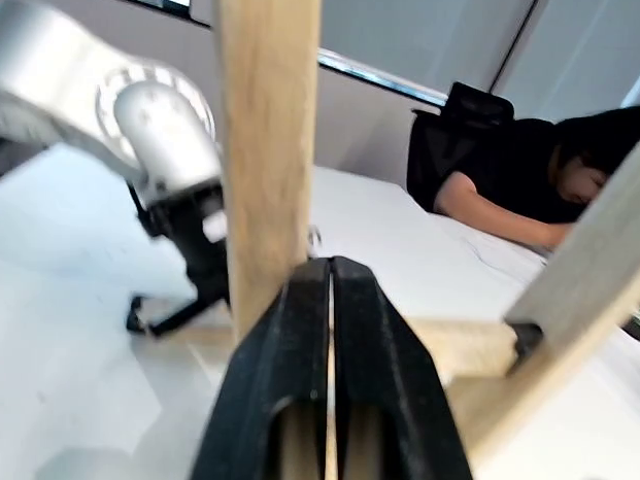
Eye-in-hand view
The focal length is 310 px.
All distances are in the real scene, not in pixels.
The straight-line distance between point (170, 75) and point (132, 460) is 8.8 in.
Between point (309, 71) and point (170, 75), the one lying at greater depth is point (170, 75).
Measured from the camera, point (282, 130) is 3.5 in away.
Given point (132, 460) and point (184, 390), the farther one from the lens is point (184, 390).
